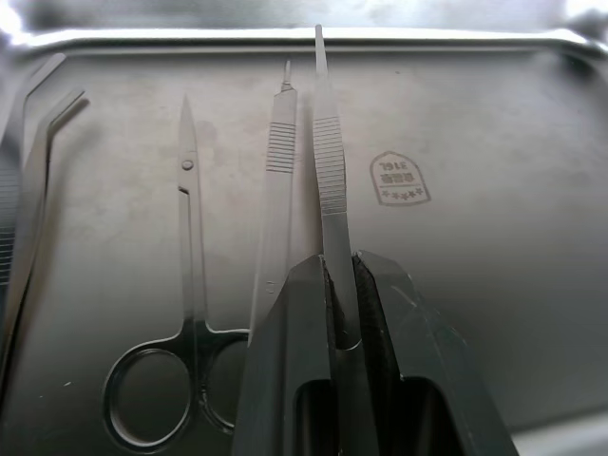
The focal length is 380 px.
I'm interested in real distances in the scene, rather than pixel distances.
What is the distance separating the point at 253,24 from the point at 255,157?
2.40 inches

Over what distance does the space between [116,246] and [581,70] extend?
226 millimetres

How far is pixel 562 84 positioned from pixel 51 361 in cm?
23.7

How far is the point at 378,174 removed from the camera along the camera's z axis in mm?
136

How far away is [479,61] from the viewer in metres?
0.18

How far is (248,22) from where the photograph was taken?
0.15m

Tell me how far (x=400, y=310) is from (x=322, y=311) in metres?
0.01

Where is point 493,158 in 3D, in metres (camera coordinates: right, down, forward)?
(0.077, -0.028, 0.151)

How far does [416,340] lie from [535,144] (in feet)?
0.44

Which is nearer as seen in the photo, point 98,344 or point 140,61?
point 98,344

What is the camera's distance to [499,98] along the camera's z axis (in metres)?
0.17

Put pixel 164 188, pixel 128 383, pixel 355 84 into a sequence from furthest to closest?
pixel 355 84
pixel 164 188
pixel 128 383

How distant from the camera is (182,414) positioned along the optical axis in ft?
0.30

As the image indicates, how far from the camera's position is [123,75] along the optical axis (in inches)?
5.58

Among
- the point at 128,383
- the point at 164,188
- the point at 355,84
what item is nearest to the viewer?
the point at 128,383

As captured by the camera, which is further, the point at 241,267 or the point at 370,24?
the point at 370,24

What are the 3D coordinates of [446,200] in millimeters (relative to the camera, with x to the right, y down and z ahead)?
(52, -9, 137)

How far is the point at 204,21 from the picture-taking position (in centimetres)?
14.5

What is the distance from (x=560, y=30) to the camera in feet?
0.59

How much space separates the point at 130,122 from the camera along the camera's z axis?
13.4 centimetres

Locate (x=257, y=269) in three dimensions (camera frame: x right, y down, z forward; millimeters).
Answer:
(-14, 13, 111)

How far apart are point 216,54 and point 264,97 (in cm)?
2.9
